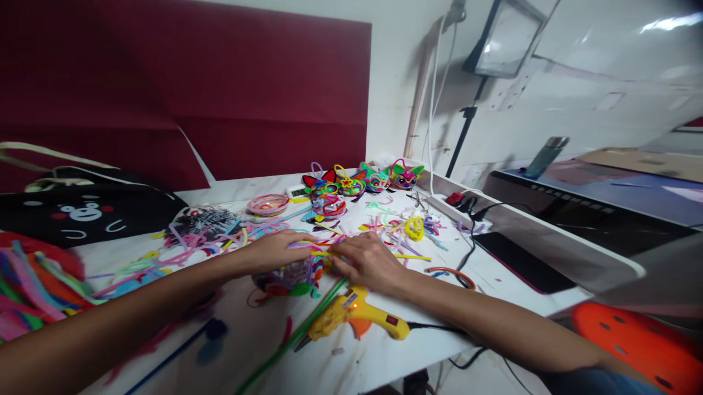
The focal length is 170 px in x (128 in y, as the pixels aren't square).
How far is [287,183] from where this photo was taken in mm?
567

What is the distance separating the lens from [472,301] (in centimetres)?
20.8

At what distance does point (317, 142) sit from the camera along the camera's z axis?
21.33 inches

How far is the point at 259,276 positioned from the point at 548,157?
1.145 meters

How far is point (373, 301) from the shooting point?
0.278 metres

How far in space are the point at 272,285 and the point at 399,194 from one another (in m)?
0.488

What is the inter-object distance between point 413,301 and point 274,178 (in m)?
0.548

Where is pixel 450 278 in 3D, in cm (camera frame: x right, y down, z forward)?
(17.1, 19.3, 31.7)

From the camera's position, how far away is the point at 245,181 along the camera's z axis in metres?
0.545

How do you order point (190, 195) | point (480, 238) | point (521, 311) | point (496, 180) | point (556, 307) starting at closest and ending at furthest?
point (521, 311) → point (556, 307) → point (480, 238) → point (190, 195) → point (496, 180)

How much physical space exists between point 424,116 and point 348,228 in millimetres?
572

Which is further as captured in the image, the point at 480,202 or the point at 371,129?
the point at 371,129

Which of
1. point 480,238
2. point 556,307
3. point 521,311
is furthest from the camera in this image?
point 480,238

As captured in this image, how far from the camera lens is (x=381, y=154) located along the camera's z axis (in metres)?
0.673

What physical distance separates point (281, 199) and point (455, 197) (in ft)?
1.681

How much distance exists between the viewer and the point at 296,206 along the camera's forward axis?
0.545 meters

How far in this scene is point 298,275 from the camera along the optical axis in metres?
0.248

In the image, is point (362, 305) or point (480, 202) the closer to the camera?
point (362, 305)

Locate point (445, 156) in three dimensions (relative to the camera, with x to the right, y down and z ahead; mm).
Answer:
(397, -258, 771)

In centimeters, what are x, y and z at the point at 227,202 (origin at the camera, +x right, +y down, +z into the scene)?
(-43.1, 1.1, 56.8)

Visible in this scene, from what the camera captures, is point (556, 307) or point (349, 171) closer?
point (556, 307)

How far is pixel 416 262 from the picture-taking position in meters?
0.346

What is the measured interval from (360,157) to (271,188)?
349mm
